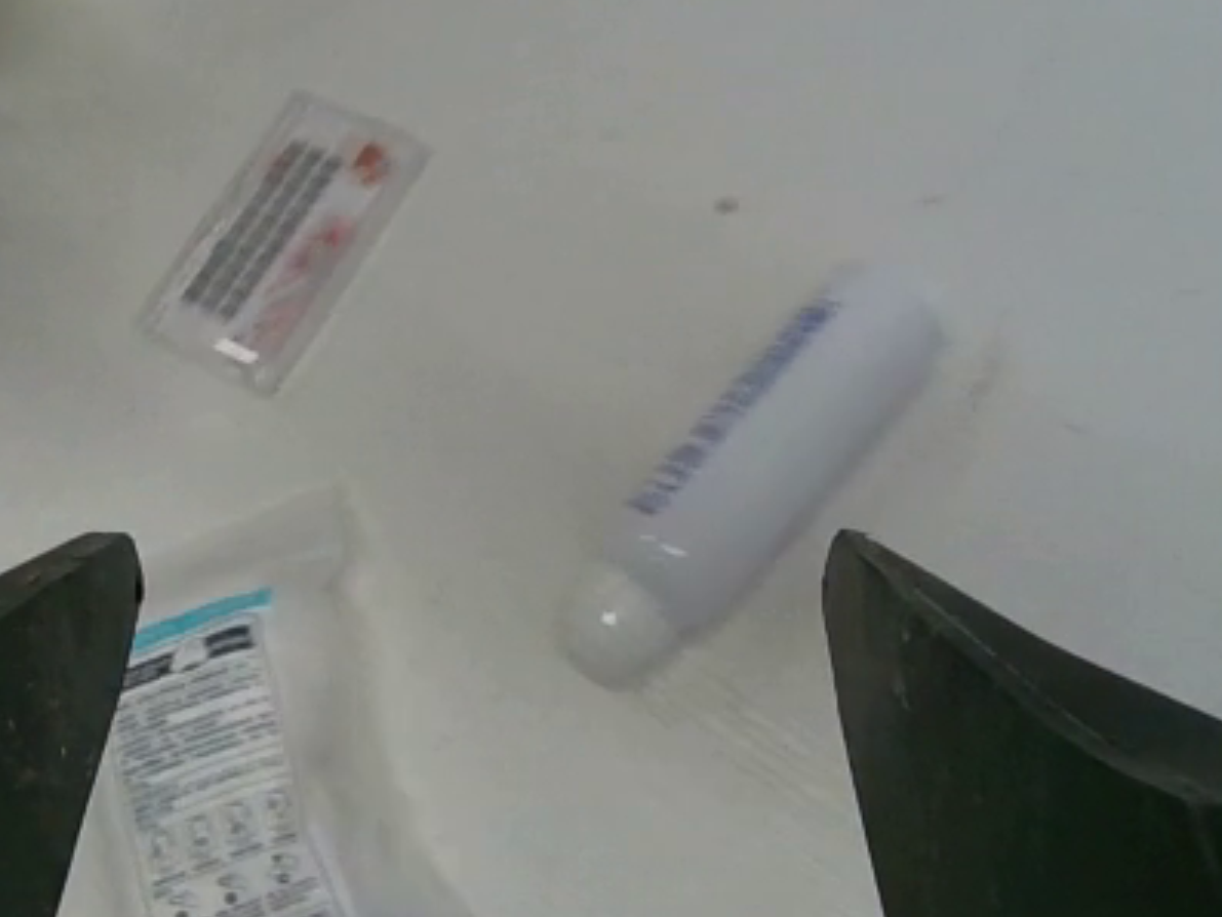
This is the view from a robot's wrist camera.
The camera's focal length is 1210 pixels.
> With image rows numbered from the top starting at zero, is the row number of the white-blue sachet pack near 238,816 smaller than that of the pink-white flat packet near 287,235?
no
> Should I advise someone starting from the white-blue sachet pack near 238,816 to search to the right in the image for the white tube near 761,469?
yes
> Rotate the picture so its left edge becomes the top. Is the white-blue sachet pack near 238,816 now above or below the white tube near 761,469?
above
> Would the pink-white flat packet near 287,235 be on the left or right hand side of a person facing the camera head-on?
right
